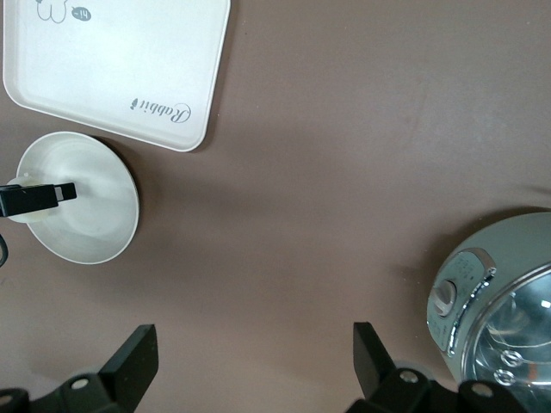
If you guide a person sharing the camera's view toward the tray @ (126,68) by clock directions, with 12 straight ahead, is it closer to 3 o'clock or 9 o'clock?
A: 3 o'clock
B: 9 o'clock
B
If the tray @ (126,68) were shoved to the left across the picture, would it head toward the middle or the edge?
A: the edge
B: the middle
A
